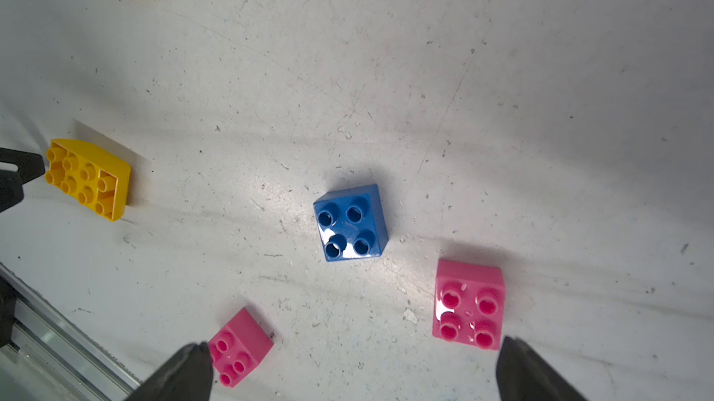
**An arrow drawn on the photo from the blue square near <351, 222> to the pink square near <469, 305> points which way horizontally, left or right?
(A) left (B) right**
B

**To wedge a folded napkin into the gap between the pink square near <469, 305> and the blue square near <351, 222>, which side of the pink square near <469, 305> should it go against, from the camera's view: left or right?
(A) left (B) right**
A

